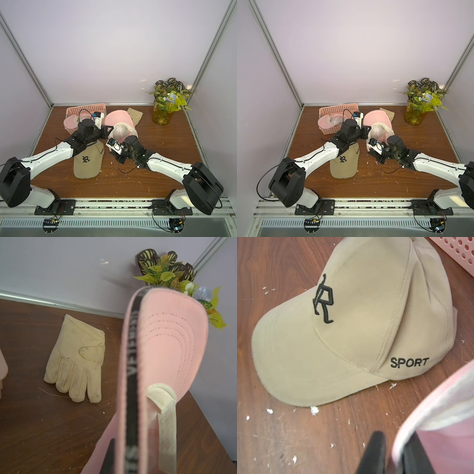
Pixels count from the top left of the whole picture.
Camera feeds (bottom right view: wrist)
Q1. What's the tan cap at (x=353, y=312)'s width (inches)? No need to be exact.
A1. 6 in

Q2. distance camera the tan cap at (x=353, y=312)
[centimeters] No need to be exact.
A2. 21 cm

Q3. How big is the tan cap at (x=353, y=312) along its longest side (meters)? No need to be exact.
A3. 0.24 m

